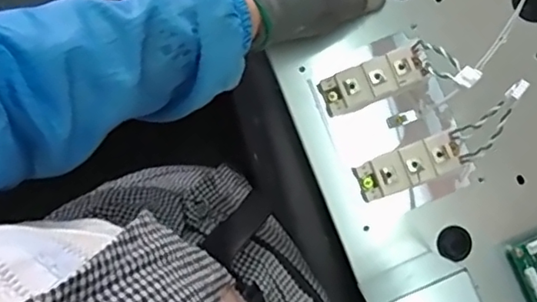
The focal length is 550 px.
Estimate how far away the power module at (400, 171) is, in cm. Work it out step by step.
Edge pixels: (358, 186), (459, 147)
Actual size ~ 9.3 cm
Size in the image = sqrt((459 - 358)**2 + (186 - 147)**2) = 108 px
Depth = focal length * actual size / size in the image = 550 * 9.3 / 108 = 47.4 cm
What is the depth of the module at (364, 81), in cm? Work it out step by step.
Edge pixels: (323, 102), (418, 61)
Actual size ~ 9.0 cm
Size in the image = sqrt((418 - 323)**2 + (102 - 61)**2) = 103 px
Depth = focal length * actual size / size in the image = 550 * 9.0 / 103 = 48.1 cm
